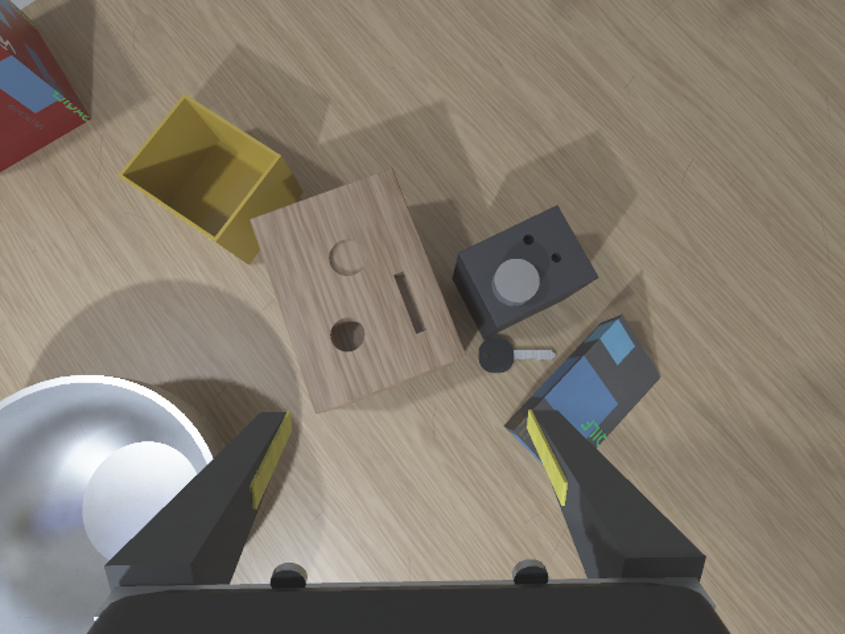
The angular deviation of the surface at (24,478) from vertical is 39 degrees.
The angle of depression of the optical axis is 81 degrees.
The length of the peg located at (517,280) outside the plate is 1.1 centimeters.
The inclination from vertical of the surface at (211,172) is 90 degrees.
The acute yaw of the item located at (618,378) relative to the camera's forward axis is 48 degrees.
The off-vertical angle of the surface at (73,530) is 58 degrees.
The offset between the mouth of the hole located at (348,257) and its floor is 0.3 centimeters.
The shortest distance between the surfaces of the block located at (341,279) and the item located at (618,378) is 5.2 centimeters.
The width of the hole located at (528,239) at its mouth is 0.6 centimeters.
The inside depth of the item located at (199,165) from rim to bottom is 5.1 centimeters.
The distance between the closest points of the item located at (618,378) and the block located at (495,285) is 2.9 centimeters.
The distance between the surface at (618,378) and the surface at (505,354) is 7.5 centimeters.
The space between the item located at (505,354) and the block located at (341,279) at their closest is 1.4 centimeters.
